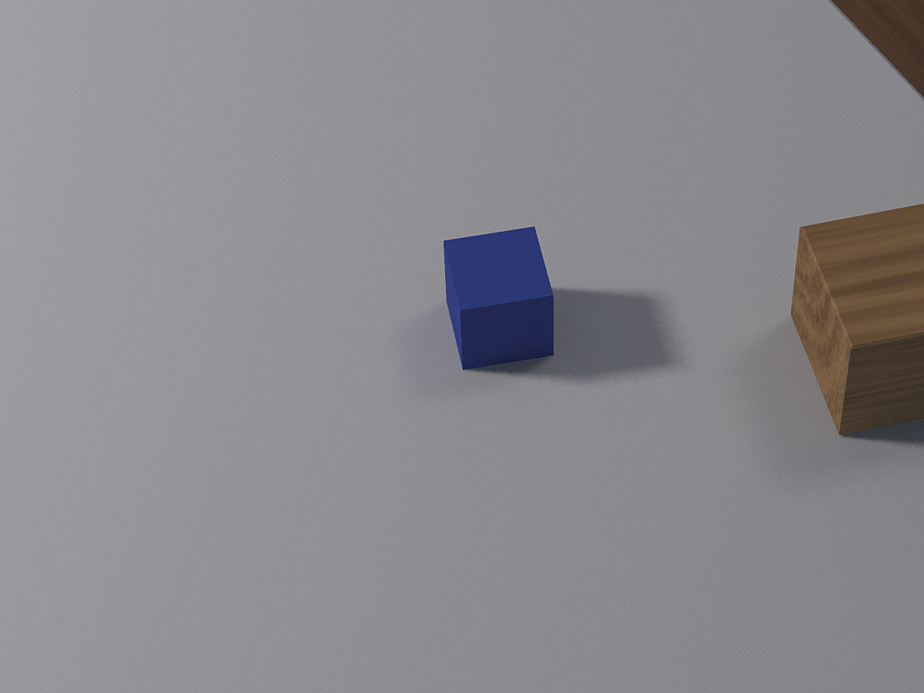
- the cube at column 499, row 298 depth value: 0.557 m
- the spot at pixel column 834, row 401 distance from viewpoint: 0.555 m
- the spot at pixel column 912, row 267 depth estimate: 0.547 m
